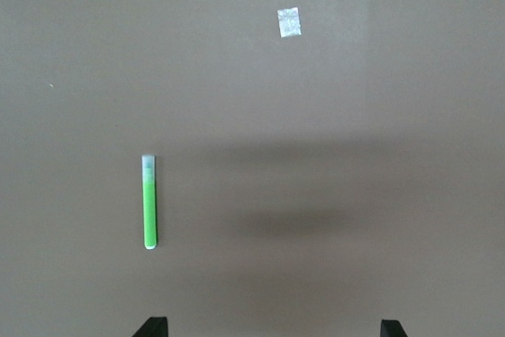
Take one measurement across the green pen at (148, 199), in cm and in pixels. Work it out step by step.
True span ~ 13.2 cm
Edge pixels: (148, 154), (150, 248)
Apparent span = sqrt((150 - 148)**2 + (248 - 154)**2) = 94 px
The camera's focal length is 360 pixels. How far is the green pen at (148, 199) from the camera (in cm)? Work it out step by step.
Distance from the camera = focal length * true span / apparent span = 360 * 13.2 / 94 = 50.6 cm
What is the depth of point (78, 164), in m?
0.468
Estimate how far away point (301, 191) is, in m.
0.475
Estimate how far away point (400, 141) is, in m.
0.453
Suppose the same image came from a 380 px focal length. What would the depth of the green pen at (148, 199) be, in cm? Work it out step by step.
Distance from the camera = focal length * true span / apparent span = 380 * 13.2 / 94 = 53.4 cm
